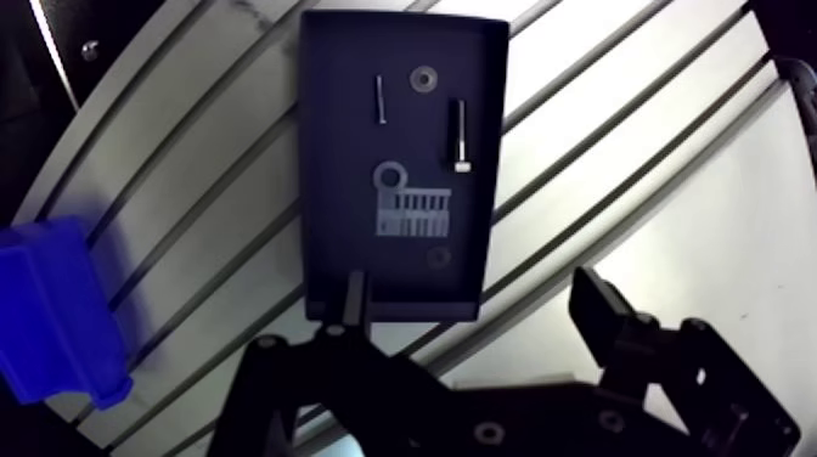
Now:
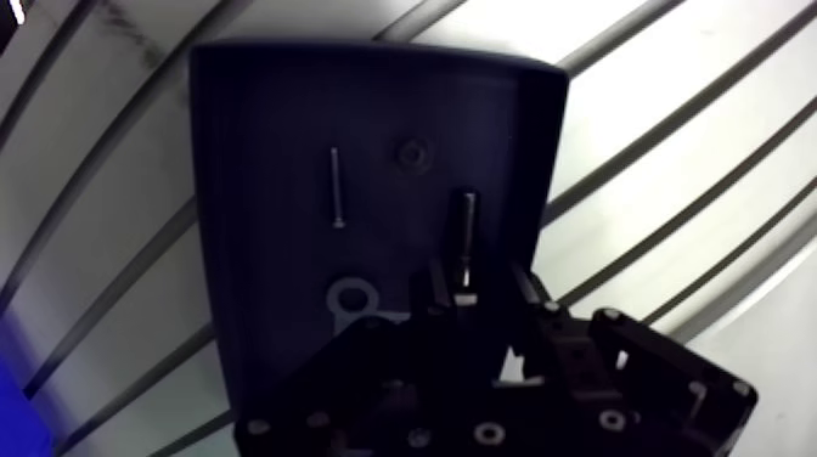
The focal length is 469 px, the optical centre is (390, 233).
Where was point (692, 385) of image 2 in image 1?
on the gripper
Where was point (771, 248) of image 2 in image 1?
[684, 156]
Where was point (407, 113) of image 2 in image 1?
[418, 56]
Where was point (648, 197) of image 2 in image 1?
[574, 111]
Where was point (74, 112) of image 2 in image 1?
[204, 58]
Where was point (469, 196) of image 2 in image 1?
[461, 102]
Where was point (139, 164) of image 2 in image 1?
[248, 91]
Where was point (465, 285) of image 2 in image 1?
[461, 159]
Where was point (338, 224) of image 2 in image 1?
[382, 121]
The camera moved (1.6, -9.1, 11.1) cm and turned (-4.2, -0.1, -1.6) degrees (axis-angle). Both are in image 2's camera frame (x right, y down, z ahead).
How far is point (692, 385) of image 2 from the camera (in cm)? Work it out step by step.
Same point in image 1: it moves with the camera, so can't triangulate
Depth ≈ 9.6 cm
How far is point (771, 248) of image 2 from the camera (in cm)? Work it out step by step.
Same point in image 1: (684, 156)
Lens distortion: too large to triangulate
Depth ≈ 21.5 cm
